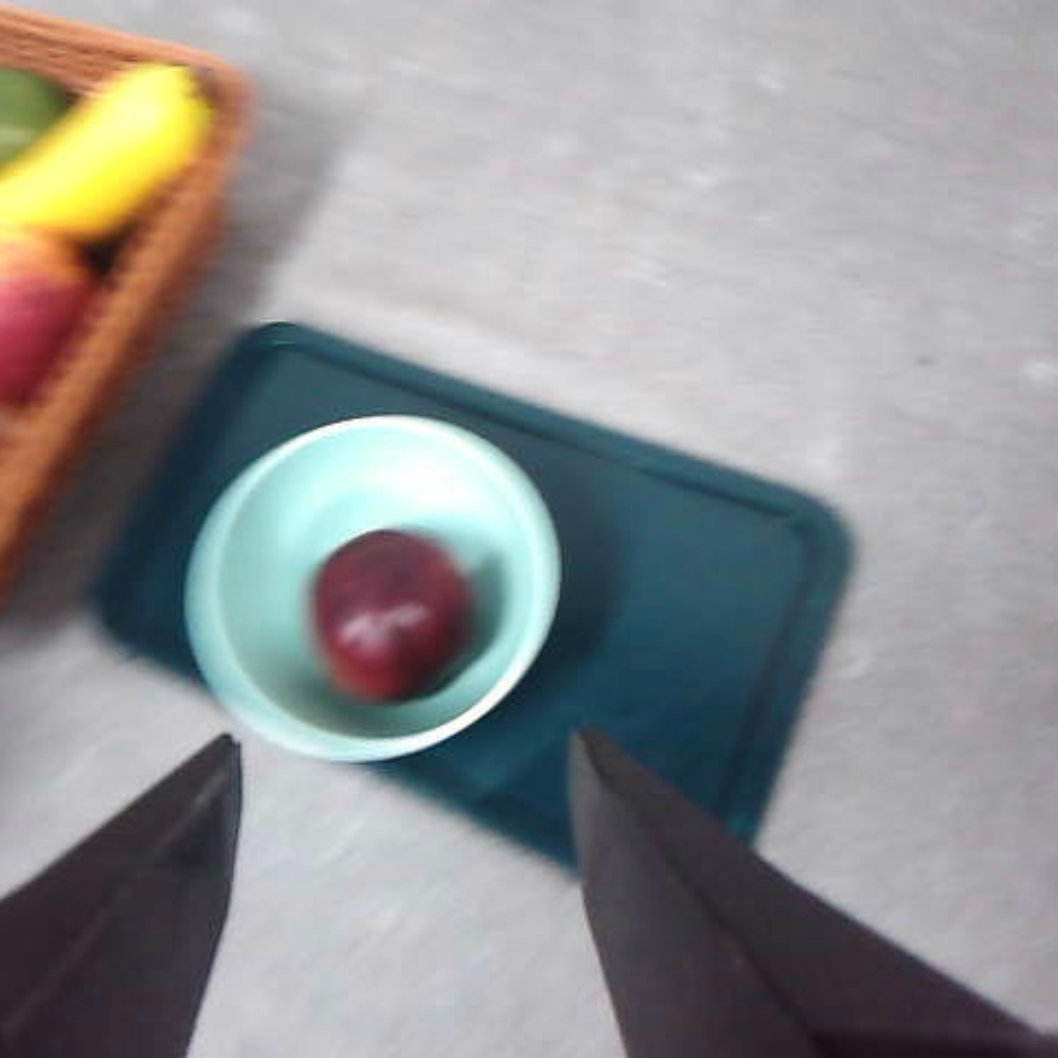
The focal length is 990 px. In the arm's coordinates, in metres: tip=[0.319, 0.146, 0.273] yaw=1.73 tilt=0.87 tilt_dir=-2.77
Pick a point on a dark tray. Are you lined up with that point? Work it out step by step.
Dark tray: at (704, 571)
Spot straight below the gripper: (568, 941)
Error right in the image ≈ 0.060 m
Error up in the image ≈ 0.125 m
Image right, in the arm's axes = (cos(yaw), sin(yaw)) = (cos(1.73), sin(1.73)) = (-0.159, 0.987)
Image up, in the arm's axes = (-sin(yaw), cos(yaw)) = (-0.987, -0.159)
Move = error right × image right + error up × image up = 0.060 × (-0.159, 0.987) + 0.125 × (-0.987, -0.159) = (-0.133, 0.039) m
Goal = tip + move = (0.319, 0.146) + (-0.133, 0.039) = (0.186, 0.185) m
Distance to move = √((-0.133)² + 0.039²) = 0.139 m
Lined up (within 0.02 m)? 0.139 ≥ 0.02, so no
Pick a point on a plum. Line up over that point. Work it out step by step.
Plum: at (391, 594)
Spot straight below the gripper: (568, 941)
Error right in the image ≈ -0.045 m
Error up in the image ≈ 0.099 m
Image right, in the arm's axes = (cos(yaw), sin(yaw)) = (cos(1.73), sin(1.73)) = (-0.159, 0.987)
Image up, in the arm's axes = (-sin(yaw), cos(yaw)) = (-0.987, -0.159)
Move = error right × image right + error up × image up = -0.045 × (-0.159, 0.987) + 0.099 × (-0.987, -0.159) = (-0.091, -0.060) m
Goal = tip + move = (0.319, 0.146) + (-0.091, -0.060) = (0.228, 0.086) m
Distance to move = √((-0.091)² + (-0.060)²) = 0.109 m
Lined up before moving (within 0.02 m)? 0.109 ≥ 0.02, so no
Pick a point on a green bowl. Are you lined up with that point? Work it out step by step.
Green bowl: at (391, 472)
Spot straight below the gripper: (568, 941)
Error right in the image ≈ -0.051 m
Error up in the image ≈ 0.160 m
Image right, in the arm's axes = (cos(yaw), sin(yaw)) = (cos(1.73), sin(1.73)) = (-0.159, 0.987)
Image up, in the arm's axes = (-sin(yaw), cos(yaw)) = (-0.987, -0.159)
Move = error right × image right + error up × image up = -0.051 × (-0.159, 0.987) + 0.160 × (-0.987, -0.159) = (-0.150, -0.076) m
Goal = tip + move = (0.319, 0.146) + (-0.150, -0.076) = (0.169, 0.070) m
Distance to move = √((-0.150)² + (-0.076)²) = 0.168 m
Lined up (within 0.02 m)? 0.168 ≥ 0.02, so no
